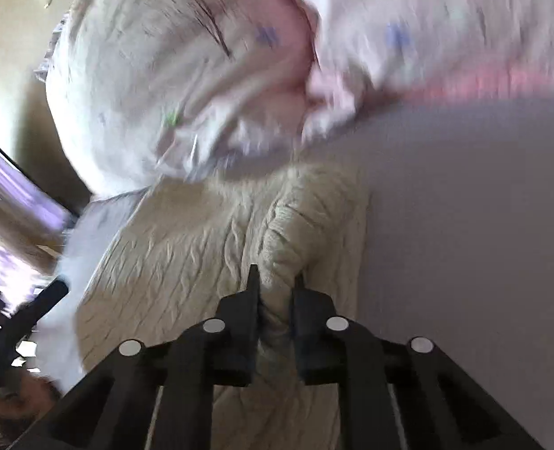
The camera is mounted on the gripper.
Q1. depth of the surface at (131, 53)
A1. 0.212 m.

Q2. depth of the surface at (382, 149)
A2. 0.178 m.

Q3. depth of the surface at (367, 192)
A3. 0.164 m.

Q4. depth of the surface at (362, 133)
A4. 0.197 m.

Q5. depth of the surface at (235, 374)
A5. 0.066 m.

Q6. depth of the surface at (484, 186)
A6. 0.124 m.

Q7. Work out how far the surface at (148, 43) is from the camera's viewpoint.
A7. 0.205 m.

